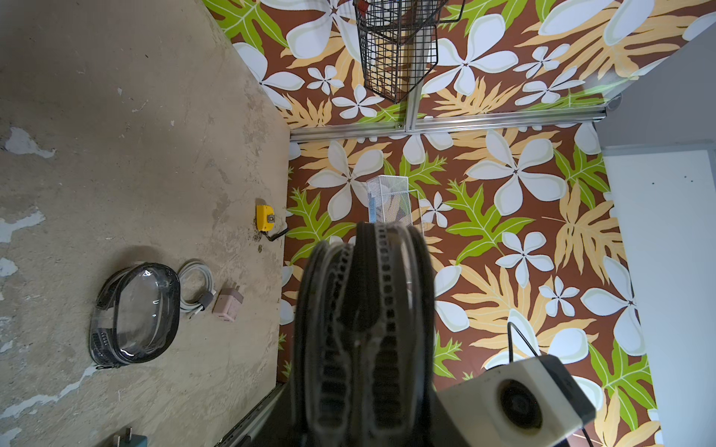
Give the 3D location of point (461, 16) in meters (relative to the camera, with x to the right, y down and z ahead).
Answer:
(0.190, -0.346, 0.453)

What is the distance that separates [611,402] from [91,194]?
1.06 m

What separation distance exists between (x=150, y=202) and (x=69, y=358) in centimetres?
17.0

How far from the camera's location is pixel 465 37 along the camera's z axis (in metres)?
0.51

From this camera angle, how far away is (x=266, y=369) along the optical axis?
0.61 m

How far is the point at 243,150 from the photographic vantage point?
538mm

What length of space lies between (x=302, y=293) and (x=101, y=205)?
1.089ft

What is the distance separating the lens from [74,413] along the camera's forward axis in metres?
0.24

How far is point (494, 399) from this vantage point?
5.40 inches

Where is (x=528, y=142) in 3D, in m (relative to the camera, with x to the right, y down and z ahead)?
(0.527, -0.226, 0.767)

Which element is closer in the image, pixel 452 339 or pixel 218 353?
pixel 218 353

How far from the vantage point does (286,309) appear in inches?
30.33

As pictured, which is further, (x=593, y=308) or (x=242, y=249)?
(x=593, y=308)

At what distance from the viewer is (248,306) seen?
545mm

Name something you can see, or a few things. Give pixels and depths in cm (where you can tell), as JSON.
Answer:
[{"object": "pink plug", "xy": [228, 303], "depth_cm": 44.2}, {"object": "white cable coil", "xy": [195, 284]}]

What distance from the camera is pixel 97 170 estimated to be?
0.875ft

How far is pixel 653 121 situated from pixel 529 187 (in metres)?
0.39

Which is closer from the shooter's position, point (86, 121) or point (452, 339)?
point (86, 121)
